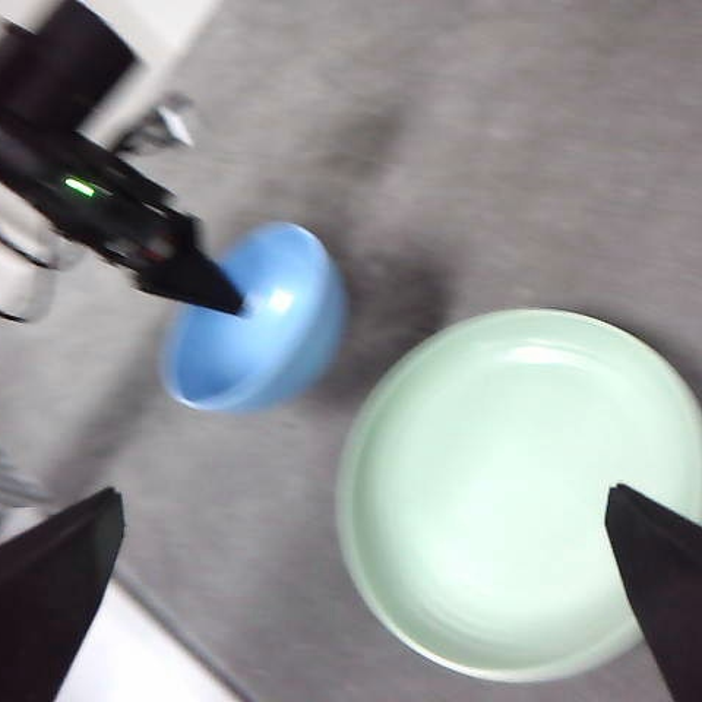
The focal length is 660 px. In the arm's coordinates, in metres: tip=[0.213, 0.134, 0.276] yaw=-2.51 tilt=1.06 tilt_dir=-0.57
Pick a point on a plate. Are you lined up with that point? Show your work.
Plate: at (528, 484)
Spot straight below the gripper: (655, 674)
Gap right in the image ≈ -0.044 m
Gap up in the image ≈ 0.096 m
Image right, in the arm's axes = (cos(yaw), sin(yaw)) = (cos(-2.51), sin(-2.51)) = (-0.807, -0.590)
Image up, in the arm's axes = (-sin(yaw), cos(yaw)) = (0.590, -0.807)
Move = gap right × image right + gap up × image up = -0.044 × (-0.807, -0.590) + 0.096 × (0.590, -0.807) = (0.092, -0.052) m
Goal = tip + move = (0.213, 0.134) + (0.092, -0.052) = (0.305, 0.082) m
Length of the move = √(0.092² + (-0.052)²) = 0.106 m
Lined up (within 0.02 m)? 0.106 ≥ 0.02, so no
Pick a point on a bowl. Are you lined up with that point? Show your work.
Bowl: at (252, 329)
Spot straight below the gripper: (655, 674)
Gap right in the image ≈ -0.220 m
Gap up in the image ≈ 0.236 m
Image right, in the arm's axes = (cos(yaw), sin(yaw)) = (cos(-2.51), sin(-2.51)) = (-0.807, -0.590)
Image up, in the arm's axes = (-sin(yaw), cos(yaw)) = (0.590, -0.807)
Move = gap right × image right + gap up × image up = -0.220 × (-0.807, -0.590) + 0.236 × (0.590, -0.807) = (0.317, -0.061) m
Goal = tip + move = (0.213, 0.134) + (0.317, -0.061) = (0.530, 0.073) m
Length of the move = √(0.317² + (-0.061)²) = 0.323 m
Lined up (within 0.02 m)? 0.323 ≥ 0.02, so no
